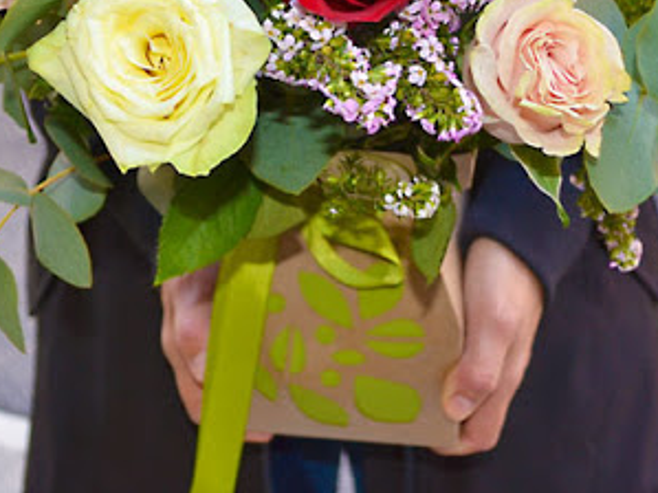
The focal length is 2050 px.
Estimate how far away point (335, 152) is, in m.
0.839
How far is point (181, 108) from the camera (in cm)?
76.7
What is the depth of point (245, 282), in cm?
90.3
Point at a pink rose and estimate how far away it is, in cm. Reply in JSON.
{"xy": [544, 71], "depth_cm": 77.7}
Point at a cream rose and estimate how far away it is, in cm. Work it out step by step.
Location: (159, 64)
Edge pixels: (69, 14), (256, 117)
Size in pixels = sqrt((256 - 69)**2 + (117 - 14)**2) = 213 px
Actual size ~ 8.0 cm
Distance = focal length * actual size / size in pixels = 2050 * 8.0 / 213 = 77.0 cm
